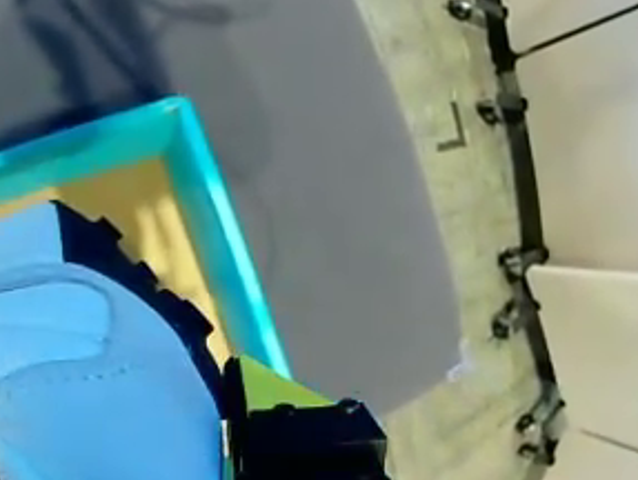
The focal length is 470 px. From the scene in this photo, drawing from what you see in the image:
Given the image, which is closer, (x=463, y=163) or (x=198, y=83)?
(x=198, y=83)

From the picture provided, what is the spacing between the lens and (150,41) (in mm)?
362

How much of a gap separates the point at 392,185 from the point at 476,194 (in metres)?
1.16

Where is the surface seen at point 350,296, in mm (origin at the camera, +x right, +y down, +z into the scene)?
(31, 54, 448)

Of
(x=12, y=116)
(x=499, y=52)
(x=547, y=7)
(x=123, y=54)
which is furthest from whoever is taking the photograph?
(x=499, y=52)

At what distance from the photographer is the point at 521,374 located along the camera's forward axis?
1672 millimetres

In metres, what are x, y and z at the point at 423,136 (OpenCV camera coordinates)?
(0.335, -0.309, 1.424)

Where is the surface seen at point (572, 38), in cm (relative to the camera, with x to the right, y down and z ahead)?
(80.8, -55.6, 118.9)

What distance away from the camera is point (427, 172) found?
4.695 feet

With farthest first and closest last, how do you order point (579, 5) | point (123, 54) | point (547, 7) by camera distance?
point (547, 7), point (579, 5), point (123, 54)

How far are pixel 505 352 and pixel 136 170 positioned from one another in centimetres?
159.7

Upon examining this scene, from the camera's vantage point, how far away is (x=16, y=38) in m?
0.31

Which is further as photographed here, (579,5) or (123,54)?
(579,5)

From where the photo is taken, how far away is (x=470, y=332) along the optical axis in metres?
1.53

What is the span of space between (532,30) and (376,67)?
121.4 cm

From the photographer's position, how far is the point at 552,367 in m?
1.71

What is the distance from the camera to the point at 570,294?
1.33 metres

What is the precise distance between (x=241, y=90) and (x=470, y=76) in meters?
1.33

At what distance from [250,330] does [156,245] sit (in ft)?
0.42

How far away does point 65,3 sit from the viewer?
32.9 centimetres

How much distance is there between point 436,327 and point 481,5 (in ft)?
4.42

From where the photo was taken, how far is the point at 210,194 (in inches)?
10.00

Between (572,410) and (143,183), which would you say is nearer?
(143,183)
